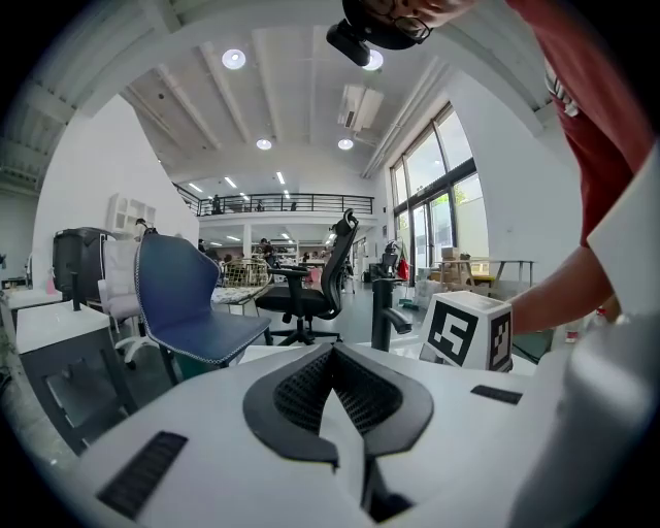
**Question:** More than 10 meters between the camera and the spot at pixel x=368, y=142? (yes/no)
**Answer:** No

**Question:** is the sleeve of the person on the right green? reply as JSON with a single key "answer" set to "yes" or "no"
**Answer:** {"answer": "no"}

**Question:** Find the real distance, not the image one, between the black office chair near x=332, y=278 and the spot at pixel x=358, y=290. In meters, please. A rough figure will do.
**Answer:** About 3.4 meters

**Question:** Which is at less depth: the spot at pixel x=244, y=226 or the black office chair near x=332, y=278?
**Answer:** The black office chair near x=332, y=278

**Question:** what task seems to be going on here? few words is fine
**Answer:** handling a white cube with black marker patterns

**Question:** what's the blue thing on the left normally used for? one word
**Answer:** sitting

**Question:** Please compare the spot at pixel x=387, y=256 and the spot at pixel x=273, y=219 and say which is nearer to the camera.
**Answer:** The spot at pixel x=387, y=256

